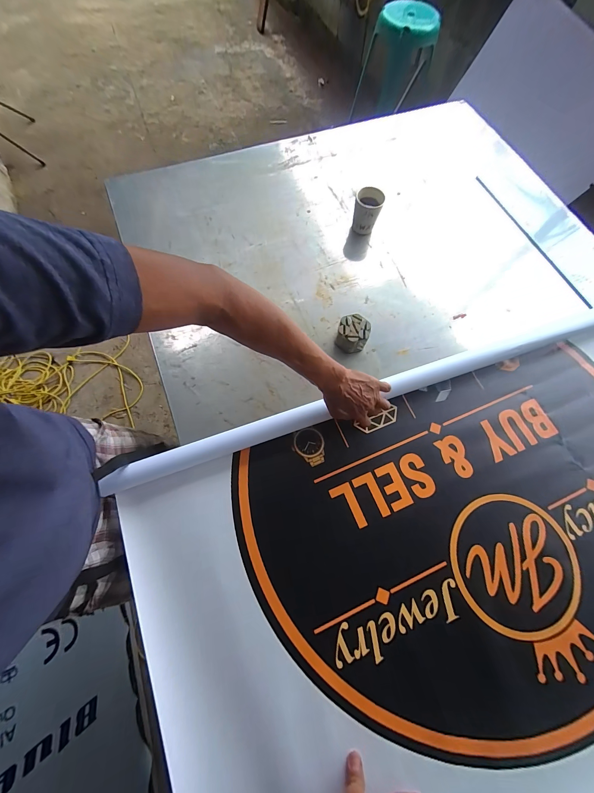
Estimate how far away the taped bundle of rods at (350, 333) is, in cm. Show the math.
Opposite edges: (352, 314), (352, 354)
Real size ≈ 9.2 cm
Apparent size = 354 - 314 = 40 px
Focal length ≈ 280 px
Depth = focal length · real size / apparent size = 280 · 9.2 / 40 = 64.4 cm
